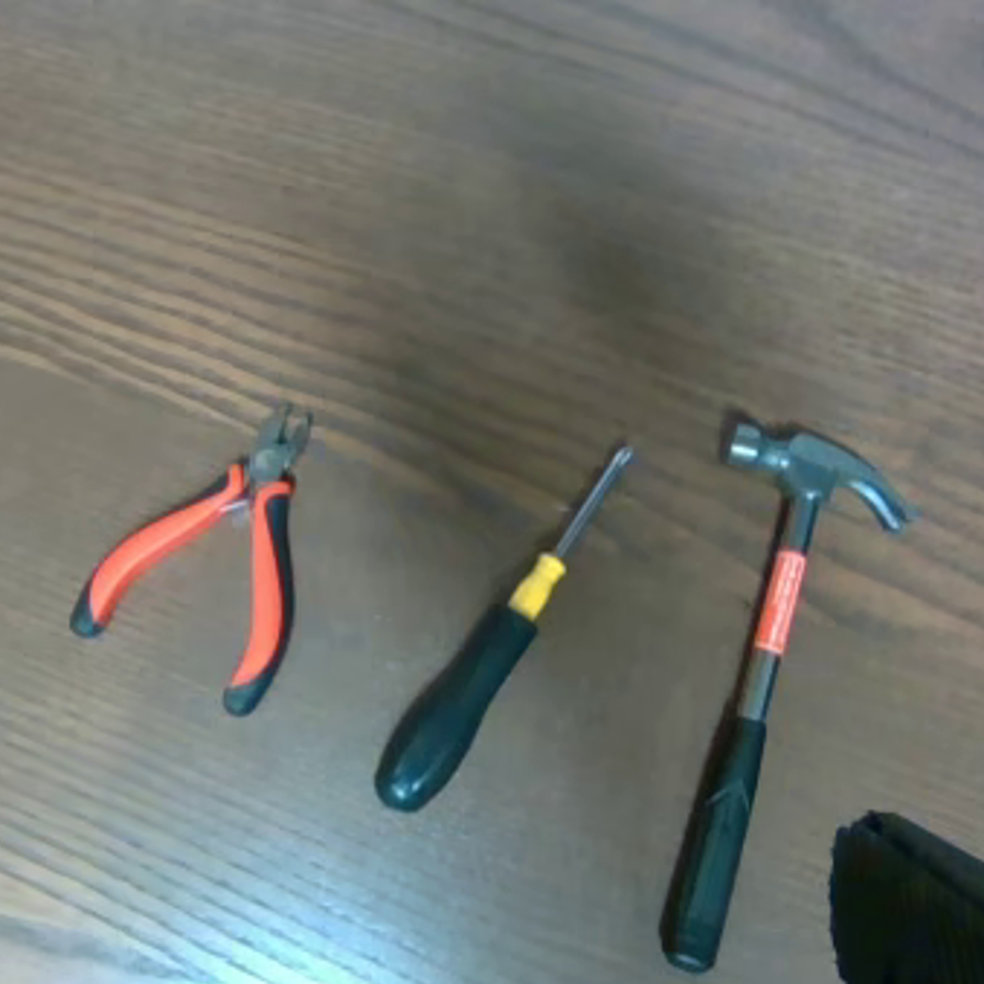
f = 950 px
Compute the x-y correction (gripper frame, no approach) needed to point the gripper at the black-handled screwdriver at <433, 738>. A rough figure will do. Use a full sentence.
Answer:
The in-plane displacement from the gripper axis to the black-handled screwdriver at <433, 738> amounts to 2 centimetres right and 13 centimetres down.
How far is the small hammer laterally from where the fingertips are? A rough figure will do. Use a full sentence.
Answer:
To be in line with the small hammer, the fingertips should slide 15 centimetres right.
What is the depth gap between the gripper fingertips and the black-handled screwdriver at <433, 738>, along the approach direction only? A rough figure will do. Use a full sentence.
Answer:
The approach depth from the fingertips to the black-handled screwdriver at <433, 738> is about 18 centimetres.
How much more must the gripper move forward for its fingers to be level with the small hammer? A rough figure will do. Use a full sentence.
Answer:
The along-axis distance from the fingertips to the small hammer works out to 24 centimetres.
